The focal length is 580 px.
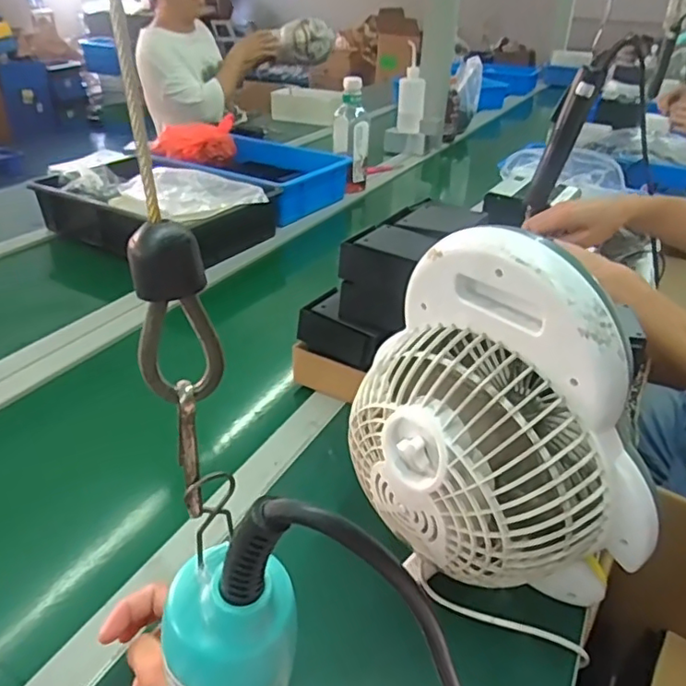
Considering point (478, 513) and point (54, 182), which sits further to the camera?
point (54, 182)

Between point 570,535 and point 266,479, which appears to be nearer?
point 570,535

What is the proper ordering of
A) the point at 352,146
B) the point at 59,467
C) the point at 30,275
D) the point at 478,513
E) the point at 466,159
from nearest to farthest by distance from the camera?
the point at 478,513 → the point at 59,467 → the point at 30,275 → the point at 352,146 → the point at 466,159

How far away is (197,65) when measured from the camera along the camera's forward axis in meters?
2.220

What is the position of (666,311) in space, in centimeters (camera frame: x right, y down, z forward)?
(36.3, -3.6, 65.3)

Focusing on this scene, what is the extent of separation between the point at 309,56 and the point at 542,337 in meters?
2.378

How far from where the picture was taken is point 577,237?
87.1 centimetres

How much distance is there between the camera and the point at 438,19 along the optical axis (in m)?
1.614

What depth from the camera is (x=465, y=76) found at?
1931 mm

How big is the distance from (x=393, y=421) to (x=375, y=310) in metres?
0.226

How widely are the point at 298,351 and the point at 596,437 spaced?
0.391 m

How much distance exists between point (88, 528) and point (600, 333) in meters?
0.793

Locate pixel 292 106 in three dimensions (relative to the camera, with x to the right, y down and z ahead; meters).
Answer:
(-0.183, -0.863, 2.123)

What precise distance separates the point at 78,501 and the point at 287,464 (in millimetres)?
420

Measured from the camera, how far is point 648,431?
1.031 metres

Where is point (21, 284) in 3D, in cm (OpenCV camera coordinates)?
(-68.0, -12.4, 123.2)

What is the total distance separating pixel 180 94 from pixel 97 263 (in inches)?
48.49

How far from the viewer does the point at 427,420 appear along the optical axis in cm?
38.9

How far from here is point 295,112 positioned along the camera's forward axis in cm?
210.9

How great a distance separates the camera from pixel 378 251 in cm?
59.7

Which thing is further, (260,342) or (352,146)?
(352,146)

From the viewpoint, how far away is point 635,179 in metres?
1.364

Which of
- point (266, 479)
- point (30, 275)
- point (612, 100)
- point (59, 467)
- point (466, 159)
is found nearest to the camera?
point (266, 479)
